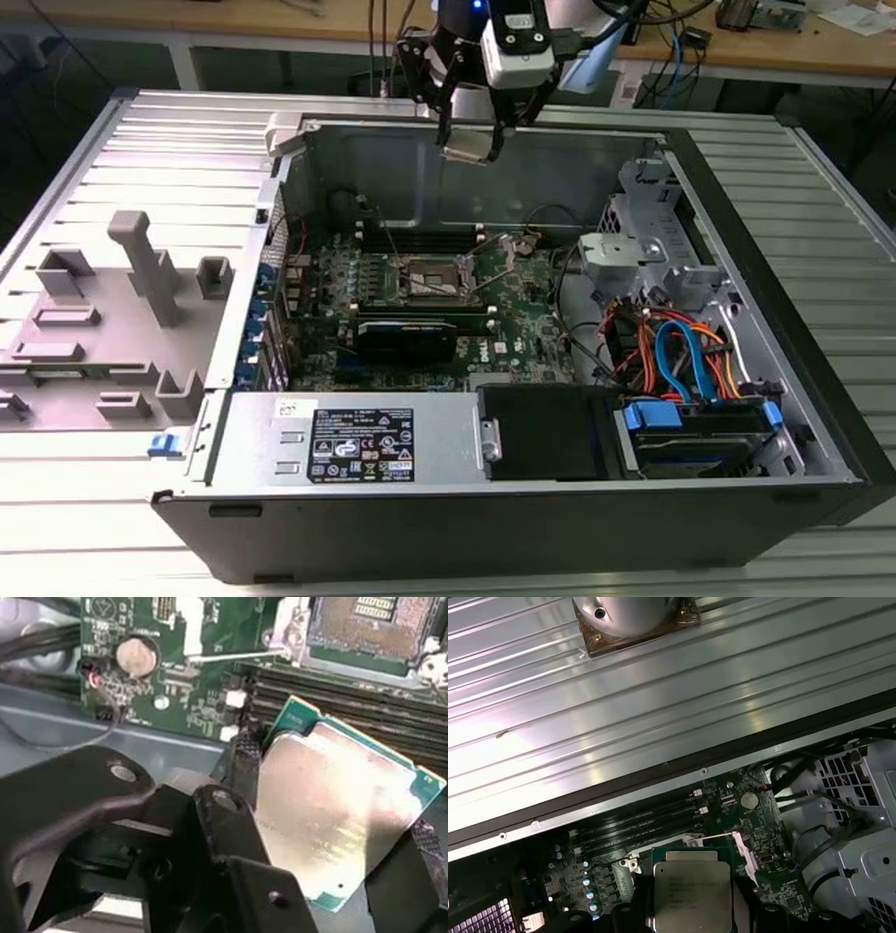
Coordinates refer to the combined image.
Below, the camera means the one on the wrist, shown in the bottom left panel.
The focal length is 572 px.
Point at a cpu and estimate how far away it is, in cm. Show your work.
Location: (352, 785)
Edges: (259, 769), (389, 849)
Size in pixels = sqrt((389 - 259)**2 + (849 - 769)**2) = 153 px
Real size ~ 4.1 cm
Distance from the camera = focal length * real size / size in pixels = 572 * 4.1 / 153 = 15.3 cm
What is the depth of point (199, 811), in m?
0.108
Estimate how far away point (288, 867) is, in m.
0.157
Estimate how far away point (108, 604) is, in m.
0.282
